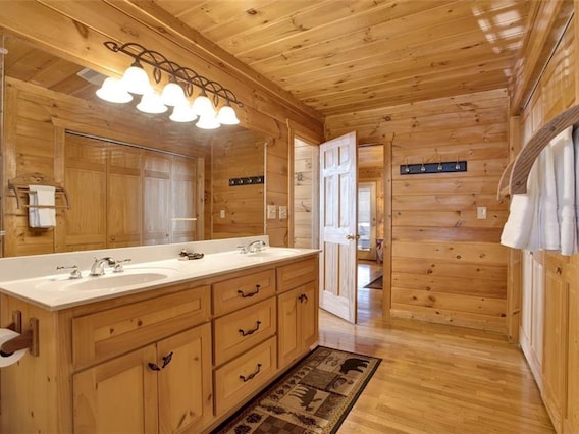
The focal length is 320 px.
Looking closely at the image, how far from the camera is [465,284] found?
3181 millimetres

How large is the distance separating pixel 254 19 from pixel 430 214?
8.15ft

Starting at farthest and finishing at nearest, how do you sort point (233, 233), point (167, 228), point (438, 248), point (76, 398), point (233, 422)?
point (438, 248) → point (233, 233) → point (167, 228) → point (233, 422) → point (76, 398)

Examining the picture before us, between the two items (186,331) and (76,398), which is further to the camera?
(186,331)

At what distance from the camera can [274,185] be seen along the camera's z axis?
3.05 m

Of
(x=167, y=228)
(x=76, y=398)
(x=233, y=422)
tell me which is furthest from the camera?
(x=167, y=228)

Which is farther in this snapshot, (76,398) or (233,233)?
(233,233)

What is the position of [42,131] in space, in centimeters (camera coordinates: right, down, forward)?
(-113, -39, 151)

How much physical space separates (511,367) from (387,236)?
1.61 m

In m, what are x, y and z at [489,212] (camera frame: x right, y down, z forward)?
(1.98, -0.05, 3.07)

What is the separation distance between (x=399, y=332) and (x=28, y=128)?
3130 millimetres

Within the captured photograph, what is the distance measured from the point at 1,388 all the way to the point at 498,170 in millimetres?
3808

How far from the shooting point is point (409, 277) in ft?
11.3

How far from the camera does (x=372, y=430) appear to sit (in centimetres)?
167

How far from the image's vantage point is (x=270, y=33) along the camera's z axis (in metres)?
2.15

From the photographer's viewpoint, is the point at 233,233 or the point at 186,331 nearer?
the point at 186,331

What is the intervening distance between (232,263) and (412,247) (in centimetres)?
228

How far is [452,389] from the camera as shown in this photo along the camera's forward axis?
204 cm

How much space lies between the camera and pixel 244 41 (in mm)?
2262

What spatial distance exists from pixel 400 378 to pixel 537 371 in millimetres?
889

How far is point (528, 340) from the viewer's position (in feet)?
7.67

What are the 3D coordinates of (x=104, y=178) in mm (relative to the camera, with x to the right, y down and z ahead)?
(-998, -207, 1774)

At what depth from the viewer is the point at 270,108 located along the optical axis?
9.85 ft
